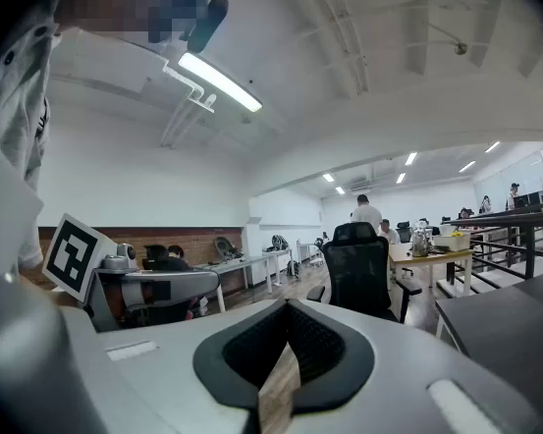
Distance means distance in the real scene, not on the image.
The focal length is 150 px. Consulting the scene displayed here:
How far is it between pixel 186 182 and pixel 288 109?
7.660 ft

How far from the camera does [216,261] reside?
2.640m

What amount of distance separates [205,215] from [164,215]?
2.480 feet

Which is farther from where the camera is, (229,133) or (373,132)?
(229,133)

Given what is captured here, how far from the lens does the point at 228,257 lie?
2508mm

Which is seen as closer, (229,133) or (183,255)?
(183,255)

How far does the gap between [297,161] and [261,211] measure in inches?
66.84

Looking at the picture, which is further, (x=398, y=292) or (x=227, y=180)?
(x=227, y=180)

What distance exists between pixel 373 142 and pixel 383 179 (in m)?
4.588

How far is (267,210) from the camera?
418.1cm

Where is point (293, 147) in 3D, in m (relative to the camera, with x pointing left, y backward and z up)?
(-0.417, -2.859, 1.410)

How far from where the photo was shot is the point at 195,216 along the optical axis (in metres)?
2.606

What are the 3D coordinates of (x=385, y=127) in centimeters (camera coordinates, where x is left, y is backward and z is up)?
(-179.9, -181.9, 150.2)

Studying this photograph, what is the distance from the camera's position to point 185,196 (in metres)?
2.495

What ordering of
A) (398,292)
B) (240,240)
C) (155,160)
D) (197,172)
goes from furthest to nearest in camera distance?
(240,240), (197,172), (155,160), (398,292)

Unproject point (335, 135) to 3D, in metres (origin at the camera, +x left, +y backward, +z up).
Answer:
(-1.107, -2.343, 1.468)

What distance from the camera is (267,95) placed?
218.1 cm

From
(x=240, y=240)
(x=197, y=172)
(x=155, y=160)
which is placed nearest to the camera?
(x=155, y=160)

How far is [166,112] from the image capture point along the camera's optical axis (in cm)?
197.4

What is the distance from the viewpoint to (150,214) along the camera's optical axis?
6.599 ft

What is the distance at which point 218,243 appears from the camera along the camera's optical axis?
9.690 feet

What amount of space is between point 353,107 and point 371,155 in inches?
39.88

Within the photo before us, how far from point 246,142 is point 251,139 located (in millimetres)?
138
